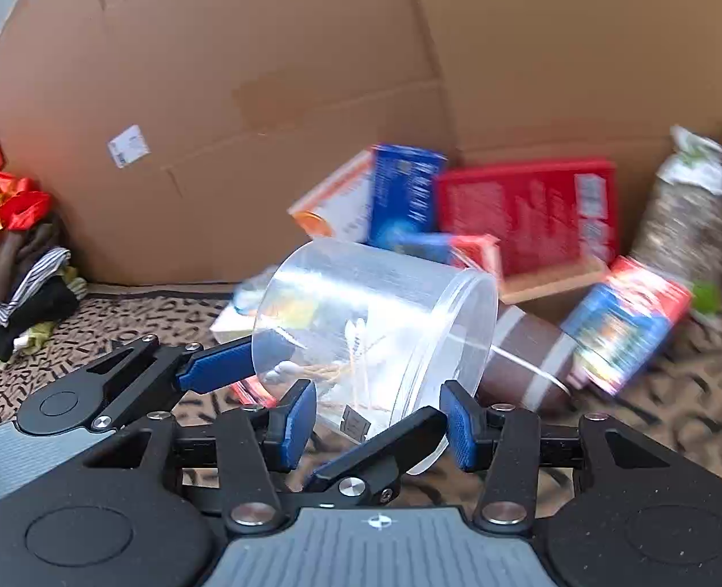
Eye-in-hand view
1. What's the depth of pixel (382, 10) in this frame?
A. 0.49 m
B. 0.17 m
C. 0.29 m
C.
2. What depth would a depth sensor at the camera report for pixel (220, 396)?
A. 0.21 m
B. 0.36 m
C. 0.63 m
B.
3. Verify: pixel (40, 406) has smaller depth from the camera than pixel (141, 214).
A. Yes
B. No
A.
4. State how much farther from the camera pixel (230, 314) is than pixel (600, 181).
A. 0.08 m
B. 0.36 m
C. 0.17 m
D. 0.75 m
C.
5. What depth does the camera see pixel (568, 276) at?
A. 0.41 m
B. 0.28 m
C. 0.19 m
B.
